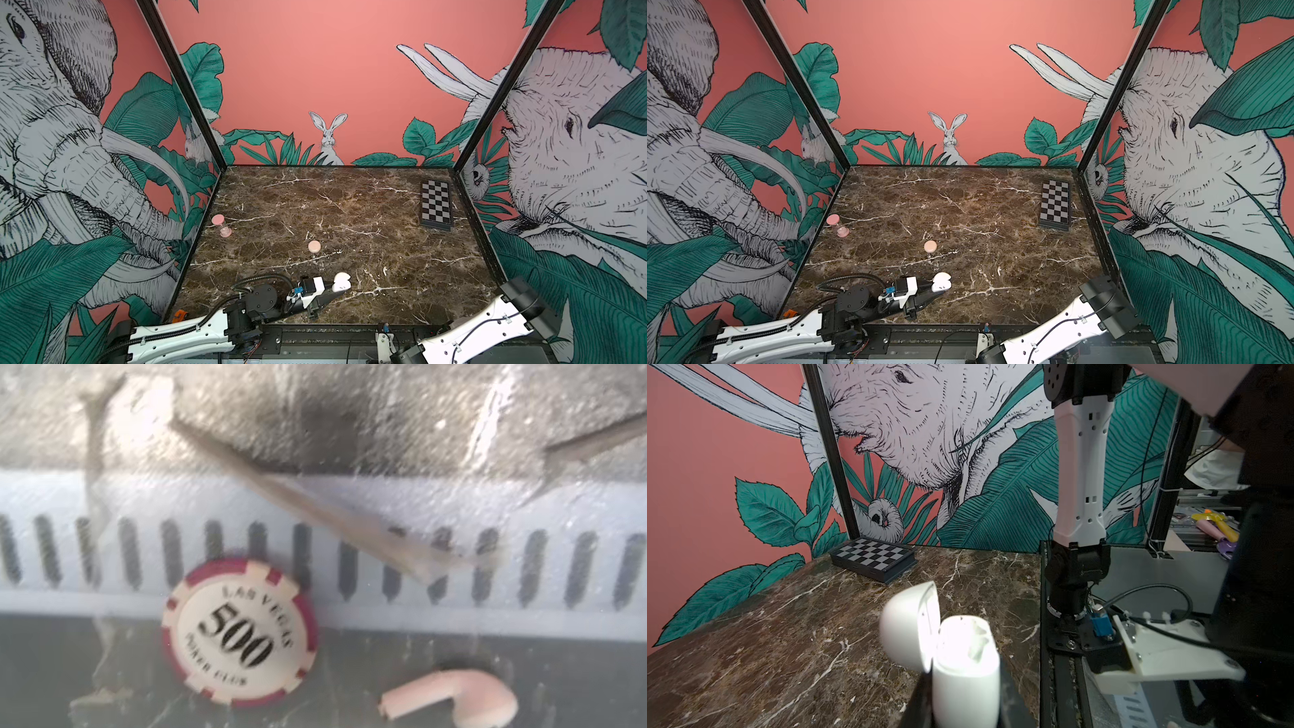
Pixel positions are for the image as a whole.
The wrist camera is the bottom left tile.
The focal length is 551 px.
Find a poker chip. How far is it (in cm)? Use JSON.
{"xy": [238, 633], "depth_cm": 14.1}
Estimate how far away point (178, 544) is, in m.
0.139
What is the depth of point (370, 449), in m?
0.125
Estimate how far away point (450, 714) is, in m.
0.150
